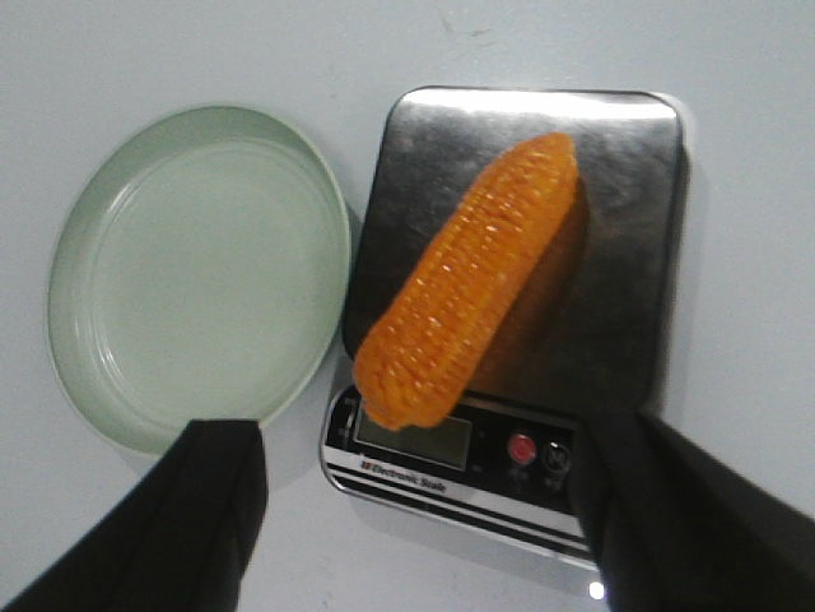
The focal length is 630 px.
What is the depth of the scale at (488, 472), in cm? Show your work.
Actual span ~ 19.4 cm
Edges: (470, 527), (547, 92)
Span in the image = sqrt((547 - 470)**2 + (527 - 92)**2) = 442 px
Depth = focal length * actual span / span in the image = 630 * 19.4 / 442 = 27.7 cm
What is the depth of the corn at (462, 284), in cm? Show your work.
Actual span ~ 13.5 cm
Edges: (378, 423), (556, 133)
Span in the image = sqrt((556 - 378)**2 + (423 - 133)**2) = 340 px
Depth = focal length * actual span / span in the image = 630 * 13.5 / 340 = 25.0 cm
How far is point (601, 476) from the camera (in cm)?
10.0
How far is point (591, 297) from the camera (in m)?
0.259
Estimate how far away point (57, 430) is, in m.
0.382
